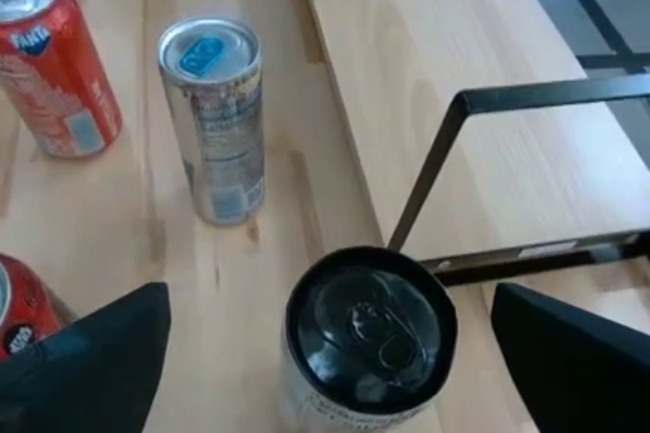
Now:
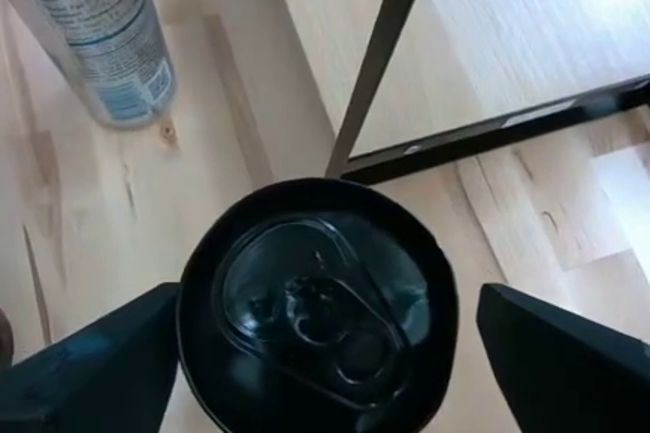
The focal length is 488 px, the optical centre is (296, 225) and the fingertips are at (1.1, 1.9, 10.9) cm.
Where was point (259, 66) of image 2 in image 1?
[328, 192]
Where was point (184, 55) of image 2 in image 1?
[273, 177]
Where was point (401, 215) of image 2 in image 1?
[427, 278]
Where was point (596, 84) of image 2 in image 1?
[594, 232]
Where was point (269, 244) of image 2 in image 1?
[344, 281]
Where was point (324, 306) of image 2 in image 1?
[375, 320]
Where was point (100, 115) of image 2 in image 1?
[206, 213]
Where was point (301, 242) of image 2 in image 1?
[364, 283]
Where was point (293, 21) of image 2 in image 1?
[360, 163]
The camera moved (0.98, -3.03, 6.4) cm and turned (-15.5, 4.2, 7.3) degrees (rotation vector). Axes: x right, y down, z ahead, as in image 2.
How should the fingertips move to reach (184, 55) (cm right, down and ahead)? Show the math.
Match in image 1: (273, 177)
Lens distortion: small
With the camera's turn undone = (273, 177) rotated by (15.5, -4.2, -7.3) degrees = (219, 42)
Parallax in x = 219 - 184 = 35 px
Pixels from centre = 219 - 296 = -77 px
Depth = (focal length * move right - pixels from centre * move ahead) / parallax = (488 * 0.98 - (-77) * 6.4) / 35 = (478.24 - (-492.8)) / 35 = 971.04 / 35 = 27.7 cm
Right of the camera = (x - centre x) * depth / focal length = (184 - 296) * 27.7 / 488 = -6.4 cm
Down from the camera = (y - centre y) * depth / focal length = (55 - 225) * 27.7 / 488 = -9.6 cm
Offset = (right, down, depth) - fingertips = (-6.4, -9.6, 27.7) - (1.1, 1.9, 10.9) = (-7.5, -11.5, 16.8) cm
If I closed now, would that point be between the fingertips? no
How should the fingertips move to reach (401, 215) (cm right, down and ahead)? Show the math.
Match in image 1: (427, 278)
Lens distortion: small
With the camera's turn undone = (427, 278) rotated by (15.5, -4.2, -7.3) degrees = (388, 131)
Parallax in y = 131 - 215 = -84 px
Pixels from centre = 131 - 225 = -94 px
Depth = (focal length * move down - pixels from centre * move ahead) / parallax = (488 * (-3.03) - (-94) * 6.4) / (-84) = (-1478.64 - (-601.6)) / (-84) = -877.04 / (-84) = 10.4 cm
Right of the camera = (x - centre x) * depth / focal length = (401 - 296) * 10.4 / 488 = 2.2 cm
Down from the camera = (y - centre y) * depth / focal length = (215 - 225) * 10.4 / 488 = -0.2 cm
Offset = (right, down, depth) - fingertips = (2.2, -0.2, 10.4) - (1.1, 1.9, 10.9) = (1.1, -2.1, -0.5) cm
If I closed now, would that point be between the fingertips? no
